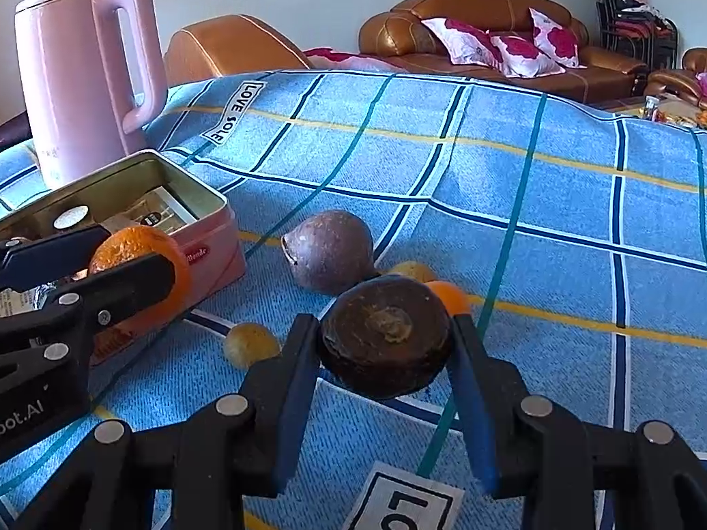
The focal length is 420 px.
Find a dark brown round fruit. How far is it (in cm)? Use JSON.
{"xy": [383, 342], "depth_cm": 10.4}
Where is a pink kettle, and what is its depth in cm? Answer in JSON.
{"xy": [88, 121], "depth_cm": 34.8}
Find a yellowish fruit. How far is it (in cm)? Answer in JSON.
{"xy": [247, 342], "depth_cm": 17.9}
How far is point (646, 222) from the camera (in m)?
0.272
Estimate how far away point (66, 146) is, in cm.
34.2
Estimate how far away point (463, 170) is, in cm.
32.9
